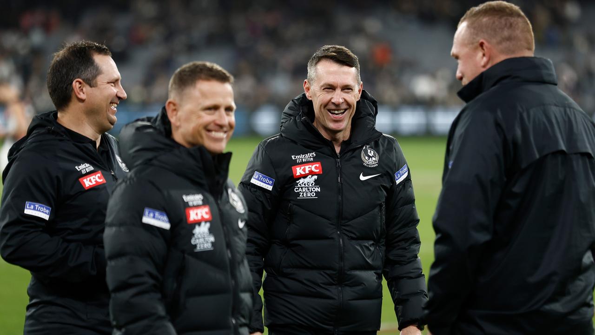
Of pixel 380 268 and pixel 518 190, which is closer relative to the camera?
pixel 518 190

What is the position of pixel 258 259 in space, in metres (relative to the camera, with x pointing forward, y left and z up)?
(8.37, 0.22, -0.52)

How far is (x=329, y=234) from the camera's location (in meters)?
8.26

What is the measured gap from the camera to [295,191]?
846 cm

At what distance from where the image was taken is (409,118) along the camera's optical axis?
52.2 m

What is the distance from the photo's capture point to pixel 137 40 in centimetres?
6159

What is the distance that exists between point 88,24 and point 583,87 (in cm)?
2066

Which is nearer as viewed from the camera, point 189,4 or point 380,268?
point 380,268

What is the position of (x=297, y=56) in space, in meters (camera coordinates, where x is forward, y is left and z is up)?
(59.31, 0.01, 4.39)

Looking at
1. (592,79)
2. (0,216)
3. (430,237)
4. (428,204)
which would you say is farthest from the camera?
(592,79)

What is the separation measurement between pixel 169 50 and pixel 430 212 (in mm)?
34021

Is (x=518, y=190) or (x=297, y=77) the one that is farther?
(x=297, y=77)

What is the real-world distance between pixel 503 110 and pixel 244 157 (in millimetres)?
33173

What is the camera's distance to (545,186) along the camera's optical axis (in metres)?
6.27

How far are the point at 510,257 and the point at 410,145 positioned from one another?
134 ft

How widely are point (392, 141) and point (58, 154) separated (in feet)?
7.09

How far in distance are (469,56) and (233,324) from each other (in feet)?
5.55

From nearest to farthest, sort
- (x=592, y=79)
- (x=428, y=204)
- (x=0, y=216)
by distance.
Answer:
(x=0, y=216), (x=428, y=204), (x=592, y=79)

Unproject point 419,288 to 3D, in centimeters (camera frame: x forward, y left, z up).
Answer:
(854, -70, -69)

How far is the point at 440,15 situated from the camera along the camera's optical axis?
217ft

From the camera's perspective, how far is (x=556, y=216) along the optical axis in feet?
20.7

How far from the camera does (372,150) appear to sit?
8734mm

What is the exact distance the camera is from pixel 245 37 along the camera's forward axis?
61250 mm
